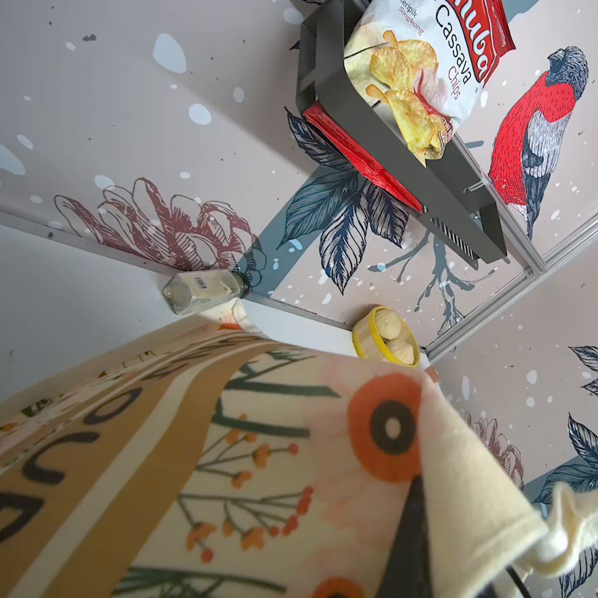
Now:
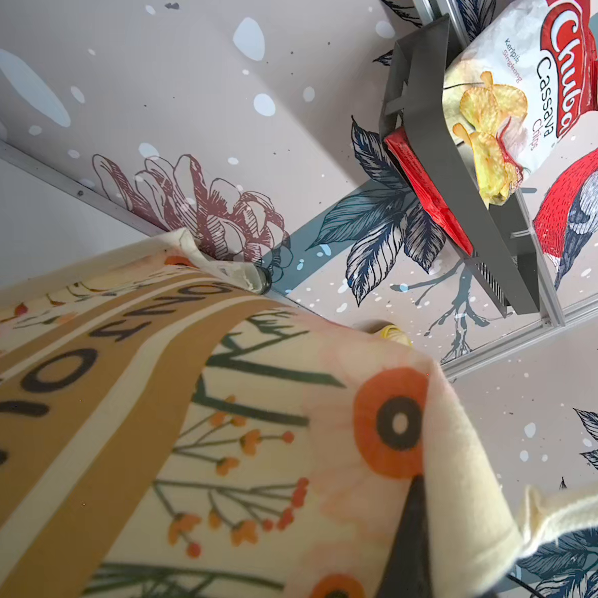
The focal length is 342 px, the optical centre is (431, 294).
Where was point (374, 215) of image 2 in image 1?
[333, 201]
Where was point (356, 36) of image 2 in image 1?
[268, 28]
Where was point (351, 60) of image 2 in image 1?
[269, 53]
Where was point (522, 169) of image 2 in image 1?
[449, 119]
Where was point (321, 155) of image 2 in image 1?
[267, 152]
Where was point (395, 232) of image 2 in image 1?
[358, 213]
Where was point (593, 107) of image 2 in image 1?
[511, 46]
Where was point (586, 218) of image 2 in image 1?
[539, 160]
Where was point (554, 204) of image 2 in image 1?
[505, 152]
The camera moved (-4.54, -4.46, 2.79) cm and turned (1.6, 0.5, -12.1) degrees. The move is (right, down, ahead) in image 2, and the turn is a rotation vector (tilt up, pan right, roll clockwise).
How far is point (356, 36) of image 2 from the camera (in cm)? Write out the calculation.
In image 1: (268, 28)
Lens distortion: small, but non-square pixels can throw off triangulation
Depth ≈ 36.0 cm
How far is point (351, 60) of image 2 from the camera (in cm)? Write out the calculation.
In image 1: (269, 53)
Lens distortion: small, but non-square pixels can throw off triangulation
Depth ≈ 37.7 cm
